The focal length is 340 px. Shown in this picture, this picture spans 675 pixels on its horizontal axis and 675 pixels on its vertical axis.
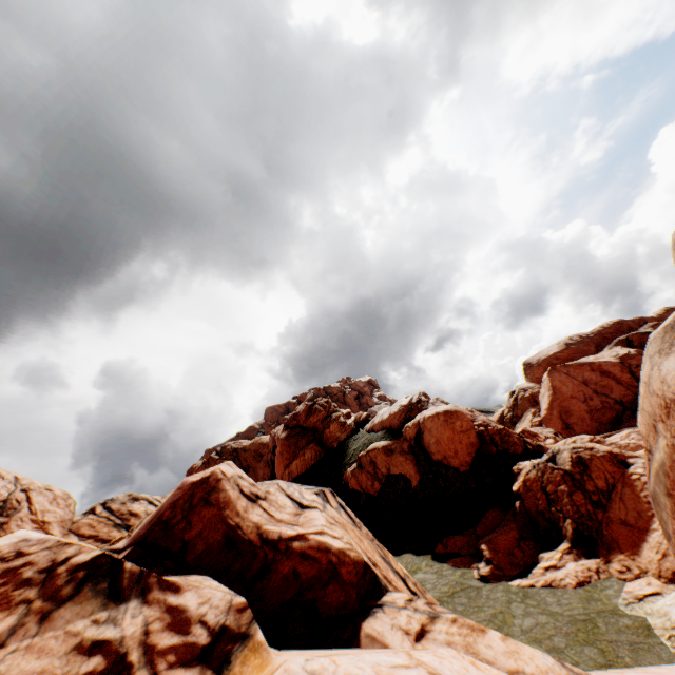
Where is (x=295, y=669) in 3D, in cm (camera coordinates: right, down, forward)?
(-57, 451, 459)

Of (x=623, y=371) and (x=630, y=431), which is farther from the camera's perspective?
(x=623, y=371)

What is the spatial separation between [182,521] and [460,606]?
13928mm

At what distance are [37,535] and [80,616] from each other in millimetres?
2832

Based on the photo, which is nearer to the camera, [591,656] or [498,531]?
[591,656]

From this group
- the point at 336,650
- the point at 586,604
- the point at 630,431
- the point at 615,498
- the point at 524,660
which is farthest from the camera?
the point at 630,431

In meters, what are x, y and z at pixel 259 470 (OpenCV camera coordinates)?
(-13.10, 22.55, 57.03)

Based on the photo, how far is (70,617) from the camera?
20.3ft

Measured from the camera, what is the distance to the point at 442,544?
22.4 meters

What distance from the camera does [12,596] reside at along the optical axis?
6.26m

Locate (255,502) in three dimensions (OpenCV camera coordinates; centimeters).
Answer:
(-276, 557, 1140)

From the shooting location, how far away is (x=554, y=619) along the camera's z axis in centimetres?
1337

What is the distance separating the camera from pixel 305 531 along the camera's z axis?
1070 cm

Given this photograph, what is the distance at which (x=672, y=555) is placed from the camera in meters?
6.37

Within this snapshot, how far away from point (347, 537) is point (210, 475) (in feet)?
16.9

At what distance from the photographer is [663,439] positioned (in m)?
6.30

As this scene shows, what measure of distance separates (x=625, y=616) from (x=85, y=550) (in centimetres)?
1813

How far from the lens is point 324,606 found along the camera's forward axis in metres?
9.25

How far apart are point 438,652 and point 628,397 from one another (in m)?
60.0

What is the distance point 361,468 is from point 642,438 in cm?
2811

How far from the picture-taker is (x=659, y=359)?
6.66 metres

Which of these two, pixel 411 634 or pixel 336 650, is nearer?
pixel 336 650

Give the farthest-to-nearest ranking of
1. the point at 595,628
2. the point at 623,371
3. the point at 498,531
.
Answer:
the point at 623,371 > the point at 498,531 > the point at 595,628
